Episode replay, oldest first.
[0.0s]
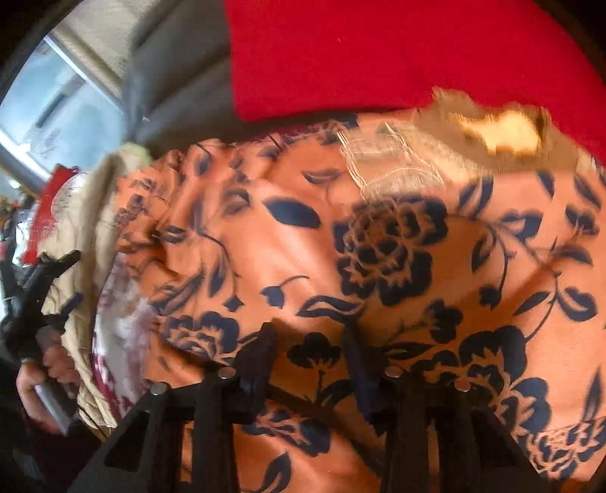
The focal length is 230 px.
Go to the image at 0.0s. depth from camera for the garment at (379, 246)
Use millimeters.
Approx. 106 millimetres

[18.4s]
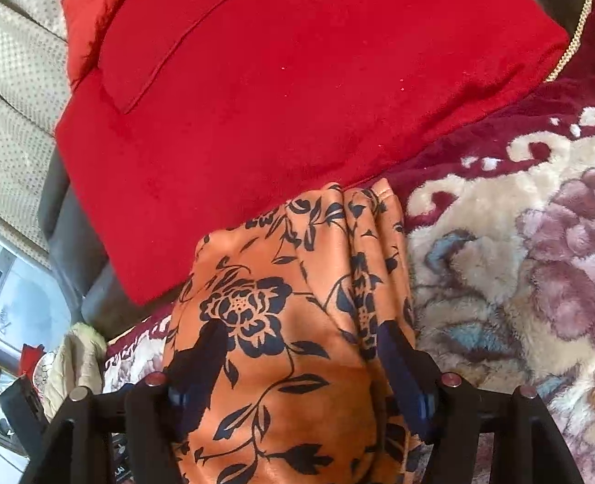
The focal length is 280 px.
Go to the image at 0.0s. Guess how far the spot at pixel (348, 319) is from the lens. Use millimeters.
Approx. 108 millimetres

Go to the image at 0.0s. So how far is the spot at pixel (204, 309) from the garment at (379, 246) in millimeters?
Approx. 106 millimetres

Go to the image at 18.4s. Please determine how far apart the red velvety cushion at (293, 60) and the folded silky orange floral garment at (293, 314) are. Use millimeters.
Approx. 251 millimetres

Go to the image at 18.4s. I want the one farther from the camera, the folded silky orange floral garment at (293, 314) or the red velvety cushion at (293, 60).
The red velvety cushion

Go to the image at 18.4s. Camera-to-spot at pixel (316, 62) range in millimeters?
Approx. 243 millimetres

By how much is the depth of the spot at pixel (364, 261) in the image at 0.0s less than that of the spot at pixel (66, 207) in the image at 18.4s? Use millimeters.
417 millimetres

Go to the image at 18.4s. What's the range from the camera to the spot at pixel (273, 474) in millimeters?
Approx. 87 millimetres

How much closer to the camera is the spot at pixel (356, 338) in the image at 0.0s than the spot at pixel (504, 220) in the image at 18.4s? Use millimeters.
42 millimetres

